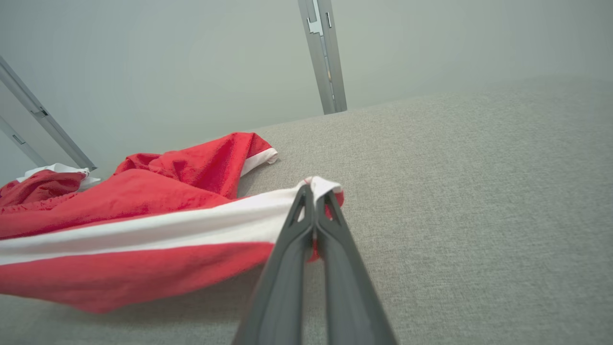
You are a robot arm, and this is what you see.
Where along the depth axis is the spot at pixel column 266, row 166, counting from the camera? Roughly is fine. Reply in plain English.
32 centimeters from the camera.

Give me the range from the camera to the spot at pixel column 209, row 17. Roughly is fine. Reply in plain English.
61 centimeters from the camera.

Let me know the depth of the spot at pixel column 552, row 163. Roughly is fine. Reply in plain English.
About 21 centimeters.

